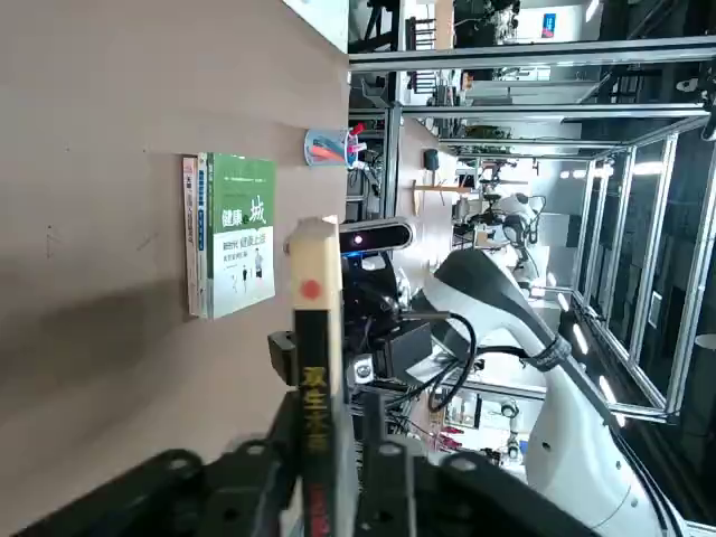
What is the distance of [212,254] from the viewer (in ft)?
2.032

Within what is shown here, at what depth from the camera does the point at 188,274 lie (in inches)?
24.92

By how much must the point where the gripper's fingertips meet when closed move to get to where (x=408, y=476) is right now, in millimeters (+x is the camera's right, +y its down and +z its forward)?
(19, -5, -58)

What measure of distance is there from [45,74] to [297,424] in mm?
464

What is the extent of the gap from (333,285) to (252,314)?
72.5cm

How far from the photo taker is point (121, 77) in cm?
49.3

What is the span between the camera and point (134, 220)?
53.3 centimetres

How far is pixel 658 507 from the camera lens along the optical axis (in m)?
0.505

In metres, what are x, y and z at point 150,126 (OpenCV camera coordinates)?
(-0.263, -0.186, 0.542)

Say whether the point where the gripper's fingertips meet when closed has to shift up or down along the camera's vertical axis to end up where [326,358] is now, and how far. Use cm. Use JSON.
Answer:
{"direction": "up", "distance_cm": 2.6}

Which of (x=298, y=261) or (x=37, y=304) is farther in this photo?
(x=37, y=304)

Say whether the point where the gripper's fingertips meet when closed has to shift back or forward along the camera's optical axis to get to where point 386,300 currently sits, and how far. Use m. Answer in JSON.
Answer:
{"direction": "forward", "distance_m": 0.224}

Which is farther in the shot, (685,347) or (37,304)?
(685,347)

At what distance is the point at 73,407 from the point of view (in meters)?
0.474

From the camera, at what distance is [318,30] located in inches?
38.46

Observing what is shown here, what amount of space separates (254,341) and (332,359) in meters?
0.743

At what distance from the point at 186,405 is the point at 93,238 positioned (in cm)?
30.2

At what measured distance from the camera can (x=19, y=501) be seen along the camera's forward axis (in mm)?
427

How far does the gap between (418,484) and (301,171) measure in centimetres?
91.6

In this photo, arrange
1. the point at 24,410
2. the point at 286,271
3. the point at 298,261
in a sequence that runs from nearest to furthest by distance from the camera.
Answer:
the point at 298,261 → the point at 24,410 → the point at 286,271

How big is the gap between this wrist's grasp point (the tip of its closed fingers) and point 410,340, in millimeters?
228

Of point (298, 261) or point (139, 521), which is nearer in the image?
point (139, 521)

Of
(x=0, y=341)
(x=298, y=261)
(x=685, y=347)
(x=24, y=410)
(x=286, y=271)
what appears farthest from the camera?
(x=685, y=347)

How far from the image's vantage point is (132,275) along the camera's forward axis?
537 millimetres

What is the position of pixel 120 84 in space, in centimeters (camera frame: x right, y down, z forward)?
(-27.5, -21.8, 49.3)

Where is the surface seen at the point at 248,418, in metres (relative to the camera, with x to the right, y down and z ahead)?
(-0.217, 0.281, 0.845)

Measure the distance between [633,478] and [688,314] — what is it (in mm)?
1462
